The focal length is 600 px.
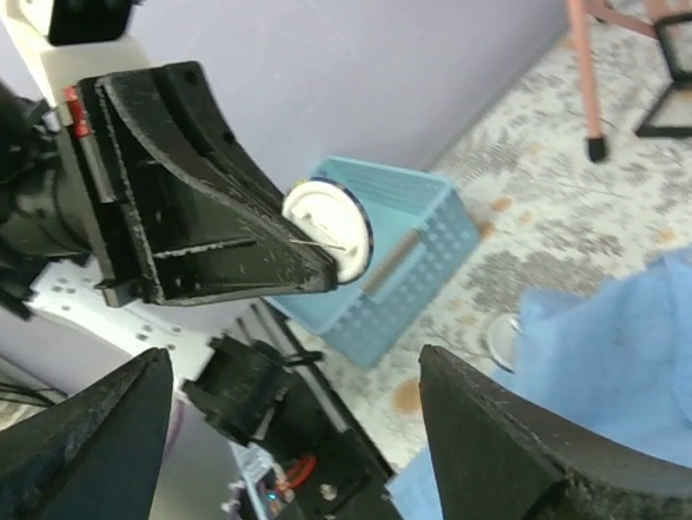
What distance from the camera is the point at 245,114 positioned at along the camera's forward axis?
0.78 metres

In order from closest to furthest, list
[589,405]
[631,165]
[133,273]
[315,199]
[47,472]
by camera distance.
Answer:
[47,472], [315,199], [133,273], [589,405], [631,165]

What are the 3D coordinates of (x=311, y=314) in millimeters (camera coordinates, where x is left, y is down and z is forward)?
(44, 68, 735)

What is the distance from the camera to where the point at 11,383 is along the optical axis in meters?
0.76

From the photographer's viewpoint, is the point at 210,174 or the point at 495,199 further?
the point at 495,199

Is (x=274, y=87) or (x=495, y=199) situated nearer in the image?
(x=495, y=199)

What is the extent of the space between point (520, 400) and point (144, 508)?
7.8 centimetres

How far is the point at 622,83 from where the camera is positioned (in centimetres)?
67.8

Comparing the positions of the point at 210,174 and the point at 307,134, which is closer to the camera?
the point at 210,174

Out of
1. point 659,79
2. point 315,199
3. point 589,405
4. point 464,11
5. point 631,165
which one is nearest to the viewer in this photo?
point 315,199

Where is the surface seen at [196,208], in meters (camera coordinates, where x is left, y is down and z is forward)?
(0.063, -0.022, 0.248)

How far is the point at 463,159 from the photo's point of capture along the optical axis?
0.78 meters

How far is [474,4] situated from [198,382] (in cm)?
64.6

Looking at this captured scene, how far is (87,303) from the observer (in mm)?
525

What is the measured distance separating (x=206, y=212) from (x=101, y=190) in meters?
0.04

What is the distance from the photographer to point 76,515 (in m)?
0.08

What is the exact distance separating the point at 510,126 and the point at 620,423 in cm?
48.2

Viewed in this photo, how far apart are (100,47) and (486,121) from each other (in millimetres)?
621

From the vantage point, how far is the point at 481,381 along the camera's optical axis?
4.60 inches

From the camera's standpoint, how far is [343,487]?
21.15 inches

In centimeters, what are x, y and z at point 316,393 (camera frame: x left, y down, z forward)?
(3.3, 14.6, 64.9)

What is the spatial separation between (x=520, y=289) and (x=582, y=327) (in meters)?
0.23

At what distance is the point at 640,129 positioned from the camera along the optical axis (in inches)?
23.75
